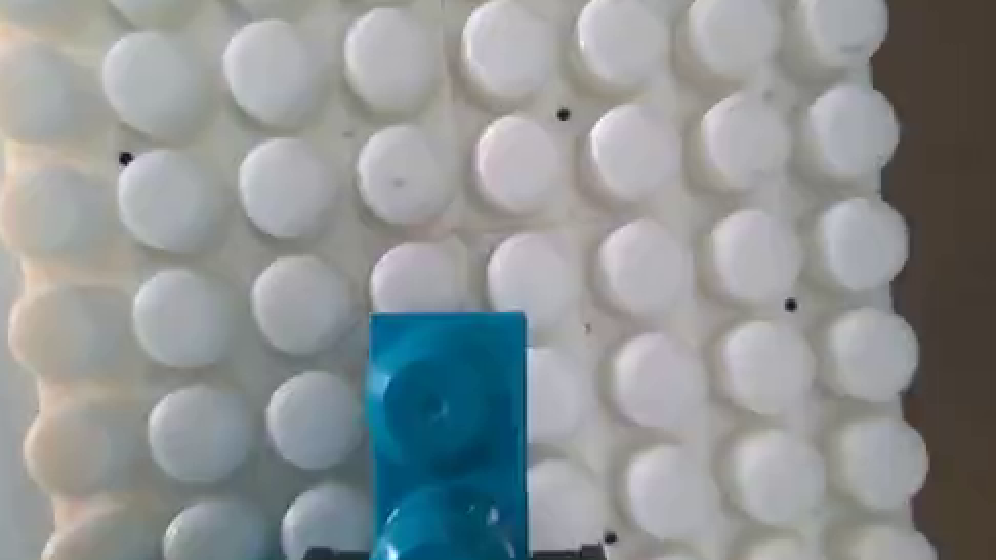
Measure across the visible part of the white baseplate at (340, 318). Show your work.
True size: about 24.1 cm
Edges: (12, 347), (896, 271)
Size in pixels = sqrt((896 - 12)^2 + (347 - 271)^2) = 887 px
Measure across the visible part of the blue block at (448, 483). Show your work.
True size: about 2.5 cm
Edges: (376, 483), (523, 483)
Size in pixels = 523 - 376 = 147 px
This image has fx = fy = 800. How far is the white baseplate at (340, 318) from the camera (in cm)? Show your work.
Distance from the camera = focal length * true size / size in pixels = 800 * 24.1 / 887 = 21.7 cm
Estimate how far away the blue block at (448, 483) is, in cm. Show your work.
Distance from the camera = focal length * true size / size in pixels = 800 * 2.5 / 147 = 13.6 cm
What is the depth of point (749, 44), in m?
0.218
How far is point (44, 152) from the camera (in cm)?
21.0
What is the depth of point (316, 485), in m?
0.217
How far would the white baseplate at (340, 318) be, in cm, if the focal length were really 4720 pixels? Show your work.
Distance from the camera = focal length * true size / size in pixels = 4720 * 24.1 / 887 = 128.2 cm
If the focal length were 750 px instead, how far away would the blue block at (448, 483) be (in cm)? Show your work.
Distance from the camera = focal length * true size / size in pixels = 750 * 2.5 / 147 = 12.8 cm
